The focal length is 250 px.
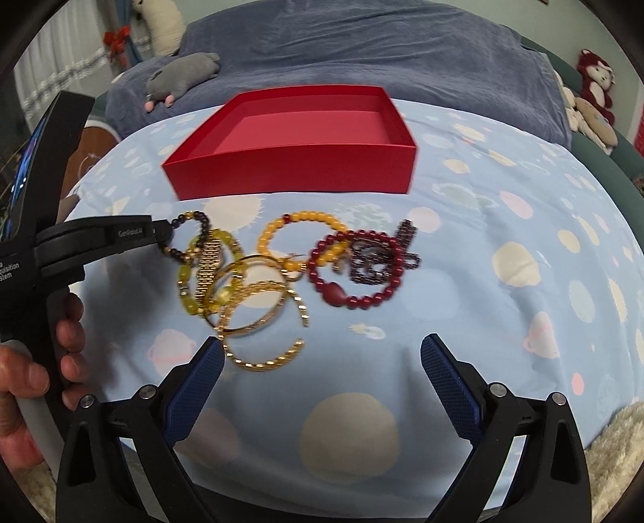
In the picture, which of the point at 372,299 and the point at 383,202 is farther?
the point at 383,202

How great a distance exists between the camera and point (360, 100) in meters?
0.34

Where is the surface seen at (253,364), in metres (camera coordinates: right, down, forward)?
(-0.040, 0.055, 0.134)

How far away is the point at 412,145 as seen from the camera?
0.19 metres

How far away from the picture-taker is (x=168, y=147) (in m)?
0.34

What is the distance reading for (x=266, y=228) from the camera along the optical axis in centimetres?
19.3

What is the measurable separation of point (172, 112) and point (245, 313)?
3.753ft

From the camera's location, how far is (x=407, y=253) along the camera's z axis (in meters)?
0.17

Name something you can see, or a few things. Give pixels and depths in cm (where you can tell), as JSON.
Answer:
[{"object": "blue patterned cloth", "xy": [503, 225], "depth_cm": 18.2}, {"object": "gold bangles", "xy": [258, 318]}]

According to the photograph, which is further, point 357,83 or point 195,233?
point 357,83

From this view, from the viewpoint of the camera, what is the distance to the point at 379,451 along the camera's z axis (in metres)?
0.10

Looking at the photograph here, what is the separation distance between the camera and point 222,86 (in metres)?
0.77

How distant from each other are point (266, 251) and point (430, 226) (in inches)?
5.21

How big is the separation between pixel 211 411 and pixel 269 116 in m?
0.41

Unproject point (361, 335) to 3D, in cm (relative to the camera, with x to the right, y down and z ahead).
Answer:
(2.3, 3.8, 14.3)

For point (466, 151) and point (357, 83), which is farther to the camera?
point (357, 83)

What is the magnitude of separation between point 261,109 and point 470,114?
424 millimetres

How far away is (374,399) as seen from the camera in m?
0.12
